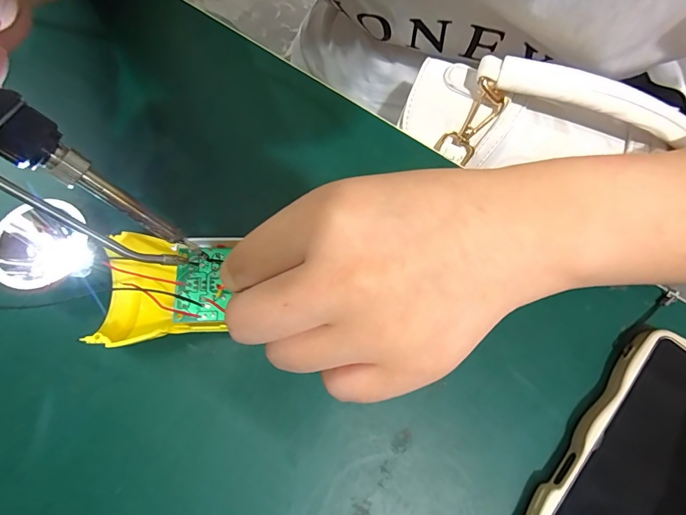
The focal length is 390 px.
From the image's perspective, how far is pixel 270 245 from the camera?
4.90 inches

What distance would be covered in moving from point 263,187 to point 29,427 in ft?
1.469

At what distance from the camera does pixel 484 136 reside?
0.234 m

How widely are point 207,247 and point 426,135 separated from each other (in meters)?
0.152

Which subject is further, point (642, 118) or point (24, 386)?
point (24, 386)

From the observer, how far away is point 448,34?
0.825 feet

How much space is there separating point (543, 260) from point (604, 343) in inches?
4.31

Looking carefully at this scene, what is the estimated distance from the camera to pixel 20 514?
1.388 ft

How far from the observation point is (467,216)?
125 mm

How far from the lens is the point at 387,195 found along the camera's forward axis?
119 mm

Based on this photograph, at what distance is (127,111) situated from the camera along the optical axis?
0.238 meters

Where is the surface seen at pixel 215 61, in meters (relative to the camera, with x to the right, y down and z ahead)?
(-0.083, -0.128, 0.254)

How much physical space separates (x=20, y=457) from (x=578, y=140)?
61.0 centimetres

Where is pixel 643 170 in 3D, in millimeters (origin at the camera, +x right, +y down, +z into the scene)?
(109, -32, 141)

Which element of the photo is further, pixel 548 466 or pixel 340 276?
pixel 548 466

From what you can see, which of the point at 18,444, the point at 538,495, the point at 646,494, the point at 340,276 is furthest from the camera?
the point at 18,444

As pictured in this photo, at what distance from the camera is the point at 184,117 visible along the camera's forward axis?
0.241m

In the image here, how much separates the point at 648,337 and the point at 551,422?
65mm

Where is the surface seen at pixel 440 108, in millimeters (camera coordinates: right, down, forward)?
(60, -91, 237)

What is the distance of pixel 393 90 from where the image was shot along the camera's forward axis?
317 mm

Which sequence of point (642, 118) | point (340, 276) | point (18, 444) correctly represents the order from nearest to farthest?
point (340, 276)
point (642, 118)
point (18, 444)

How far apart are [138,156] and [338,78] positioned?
18.9cm

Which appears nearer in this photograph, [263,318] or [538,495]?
[263,318]
